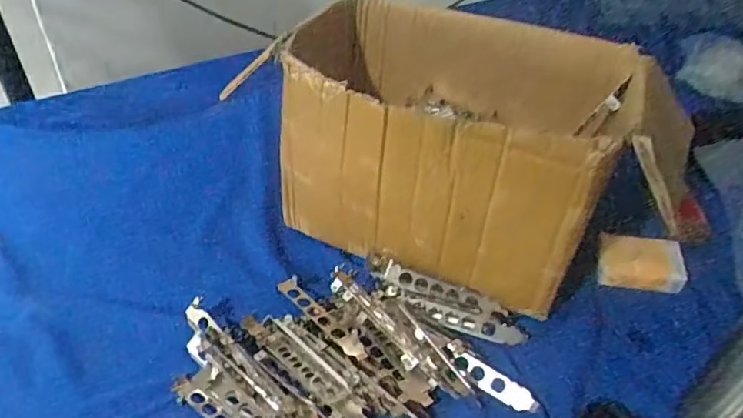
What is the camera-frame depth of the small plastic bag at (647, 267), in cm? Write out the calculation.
Edges: (597, 262), (687, 271)
Physical span across the view ≈ 8.8 cm
Span in pixels = √((687 - 597)² + (271 - 262)²) = 90 px
Focal length ≈ 580 px
Distance from the camera = focal length × physical span / span in pixels = 580 × 8.8 / 90 = 56.7 cm
